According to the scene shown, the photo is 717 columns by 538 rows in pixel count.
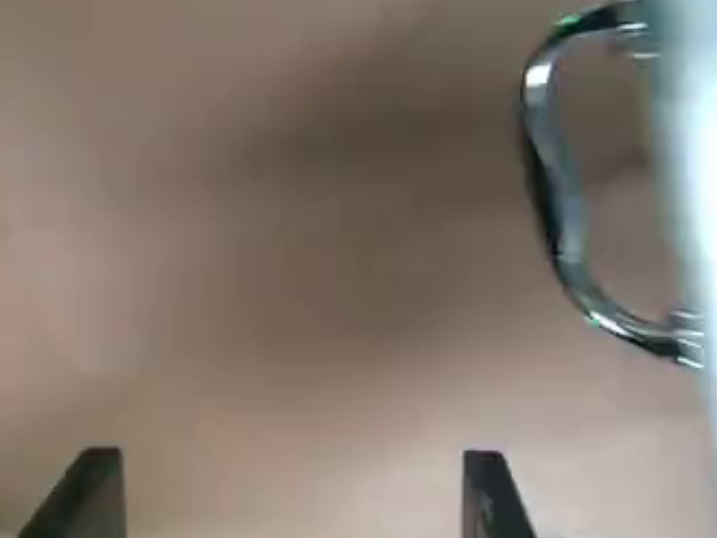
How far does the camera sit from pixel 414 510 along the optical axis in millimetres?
526

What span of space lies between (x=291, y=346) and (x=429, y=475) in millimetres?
113

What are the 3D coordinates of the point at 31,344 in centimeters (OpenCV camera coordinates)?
(-20.7, 4.8, 53.7)

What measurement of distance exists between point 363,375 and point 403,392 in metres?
0.025

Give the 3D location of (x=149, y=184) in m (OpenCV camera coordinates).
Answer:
(-0.119, -0.048, 0.480)

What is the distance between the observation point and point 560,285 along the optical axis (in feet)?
1.495

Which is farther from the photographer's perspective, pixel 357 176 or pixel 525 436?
pixel 525 436

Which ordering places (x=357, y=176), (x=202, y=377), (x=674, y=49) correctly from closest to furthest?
(x=674, y=49) → (x=357, y=176) → (x=202, y=377)

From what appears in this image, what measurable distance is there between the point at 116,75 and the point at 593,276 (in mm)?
280

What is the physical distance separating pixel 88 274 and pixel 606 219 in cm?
30.0

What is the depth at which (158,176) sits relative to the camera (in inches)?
18.77

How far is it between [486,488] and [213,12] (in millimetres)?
357

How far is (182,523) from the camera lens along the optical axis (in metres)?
0.565

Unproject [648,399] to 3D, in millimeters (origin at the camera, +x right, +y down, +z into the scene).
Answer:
(158, 70, 470)

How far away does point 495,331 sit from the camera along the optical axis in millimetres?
473

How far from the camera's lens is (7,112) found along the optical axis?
18.93 inches

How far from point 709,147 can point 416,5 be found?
0.272 m

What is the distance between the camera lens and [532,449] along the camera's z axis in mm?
496

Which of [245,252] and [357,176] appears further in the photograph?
[245,252]

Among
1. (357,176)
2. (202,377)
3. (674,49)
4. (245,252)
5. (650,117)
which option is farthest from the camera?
(202,377)

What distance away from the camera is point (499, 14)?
16.13 inches

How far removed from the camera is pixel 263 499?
546 mm

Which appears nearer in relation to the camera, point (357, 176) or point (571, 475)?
point (357, 176)
